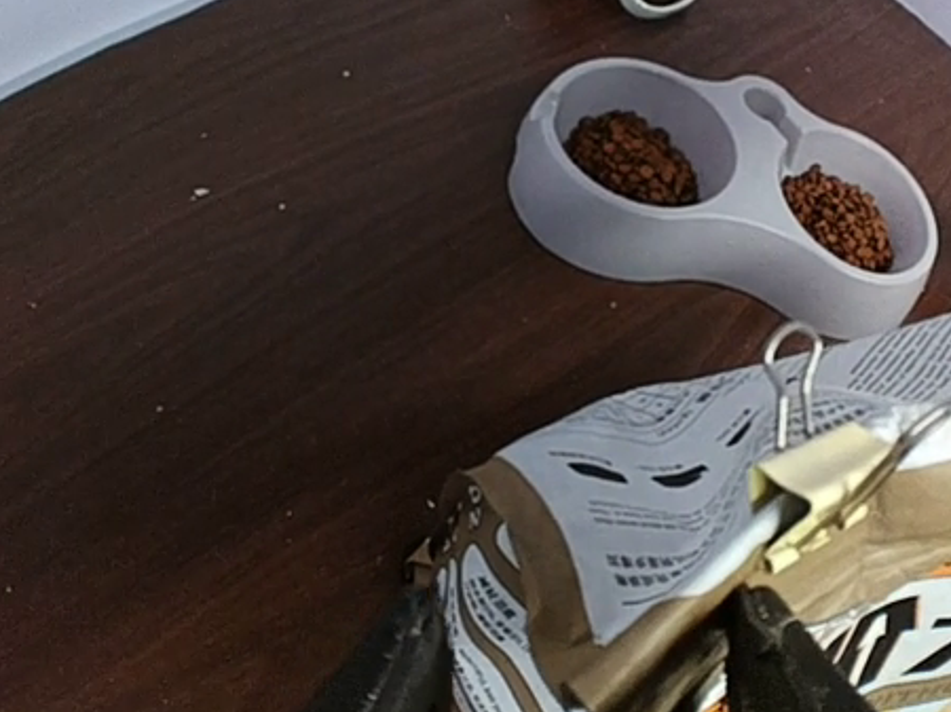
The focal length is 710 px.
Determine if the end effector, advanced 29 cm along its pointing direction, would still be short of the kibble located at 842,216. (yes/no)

yes

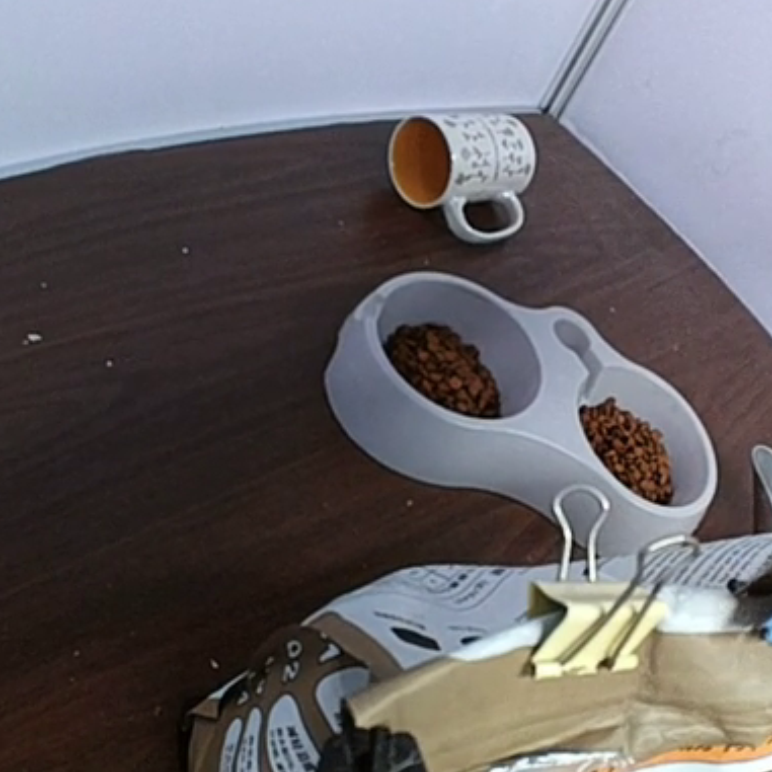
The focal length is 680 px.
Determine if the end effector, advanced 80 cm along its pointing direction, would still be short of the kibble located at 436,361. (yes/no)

no

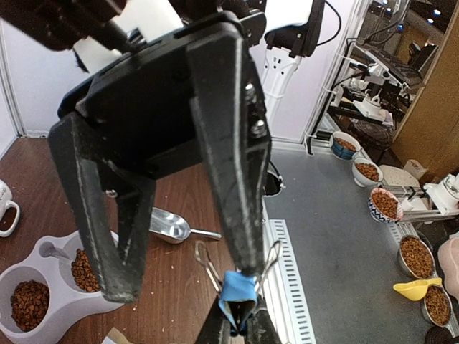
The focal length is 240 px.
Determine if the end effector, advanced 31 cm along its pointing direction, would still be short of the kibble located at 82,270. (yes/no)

no

